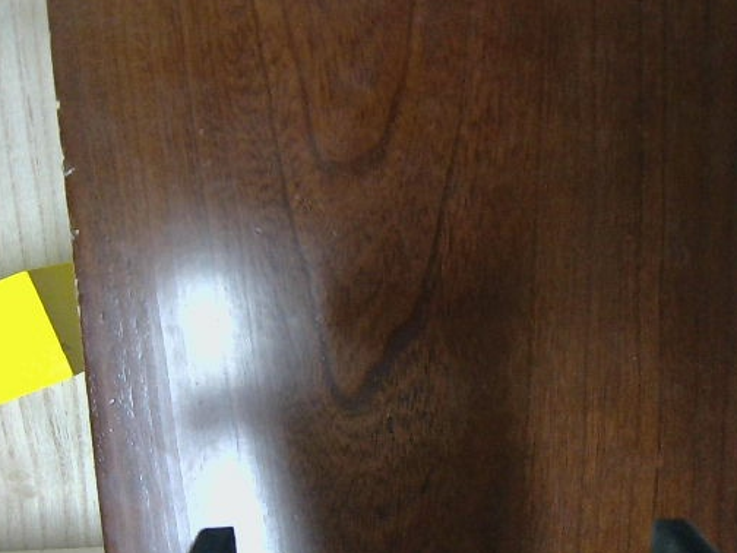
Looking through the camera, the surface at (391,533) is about 26.7 centimeters away.
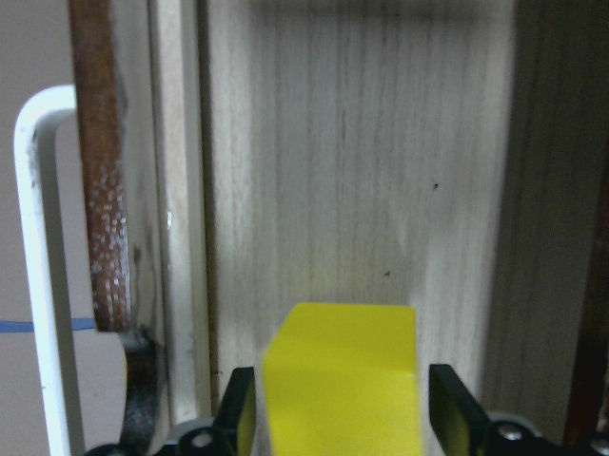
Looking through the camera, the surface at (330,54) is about 17.2 centimeters away.
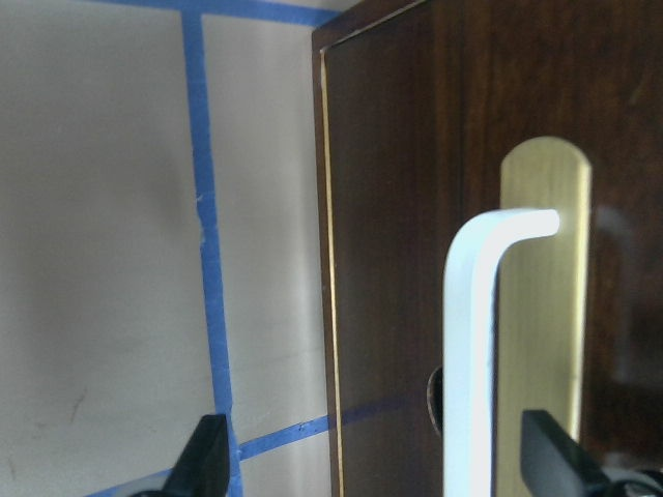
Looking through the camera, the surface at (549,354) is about 14.5 centimeters away.
